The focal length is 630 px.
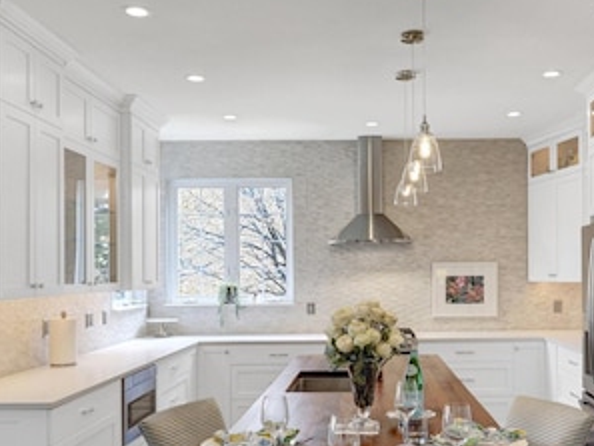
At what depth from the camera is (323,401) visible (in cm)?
291

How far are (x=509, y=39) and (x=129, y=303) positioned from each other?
12.5ft

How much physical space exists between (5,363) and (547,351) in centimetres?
393

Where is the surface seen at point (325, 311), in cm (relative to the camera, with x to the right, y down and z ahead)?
(27, 82, 574)

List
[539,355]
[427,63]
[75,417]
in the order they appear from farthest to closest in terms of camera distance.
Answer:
1. [539,355]
2. [427,63]
3. [75,417]

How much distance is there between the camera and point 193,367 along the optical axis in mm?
5197

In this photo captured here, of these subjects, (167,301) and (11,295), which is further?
(167,301)

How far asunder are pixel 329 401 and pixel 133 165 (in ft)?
8.46

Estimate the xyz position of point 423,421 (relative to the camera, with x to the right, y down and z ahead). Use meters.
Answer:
(0.45, 0.71, 2.15)

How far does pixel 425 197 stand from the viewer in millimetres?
5736

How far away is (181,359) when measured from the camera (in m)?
4.88

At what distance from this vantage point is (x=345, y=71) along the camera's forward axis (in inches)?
154

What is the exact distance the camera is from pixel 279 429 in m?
2.12

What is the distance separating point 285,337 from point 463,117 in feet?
7.79

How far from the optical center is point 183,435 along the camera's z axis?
7.98ft

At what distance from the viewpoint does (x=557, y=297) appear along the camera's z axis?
550cm

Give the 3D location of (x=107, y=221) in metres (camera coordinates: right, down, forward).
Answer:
(-1.24, 0.00, 4.35)

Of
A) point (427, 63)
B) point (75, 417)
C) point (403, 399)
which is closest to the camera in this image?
point (403, 399)

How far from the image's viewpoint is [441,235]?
18.7ft

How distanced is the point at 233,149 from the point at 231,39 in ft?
8.34

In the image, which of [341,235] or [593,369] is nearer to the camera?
[593,369]

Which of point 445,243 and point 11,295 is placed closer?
point 11,295

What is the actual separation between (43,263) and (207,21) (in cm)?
148
